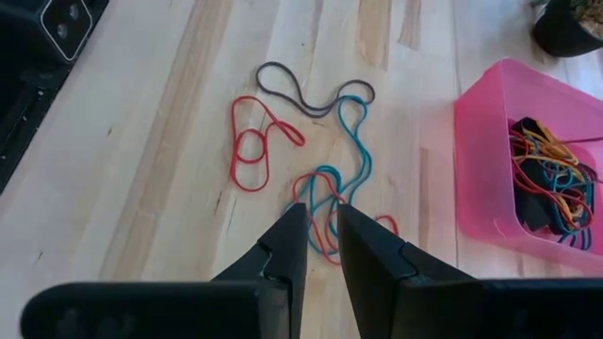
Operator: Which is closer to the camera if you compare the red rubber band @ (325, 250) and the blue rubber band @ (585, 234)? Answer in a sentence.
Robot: The red rubber band is nearer the lens.
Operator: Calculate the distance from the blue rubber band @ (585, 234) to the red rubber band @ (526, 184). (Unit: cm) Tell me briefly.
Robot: roughly 11.9 cm
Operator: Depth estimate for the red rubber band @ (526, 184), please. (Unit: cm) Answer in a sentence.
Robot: The red rubber band @ (526, 184) sits about 31.3 cm away.
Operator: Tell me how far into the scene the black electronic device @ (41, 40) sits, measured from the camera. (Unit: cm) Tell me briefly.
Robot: Close to 19.7 cm.
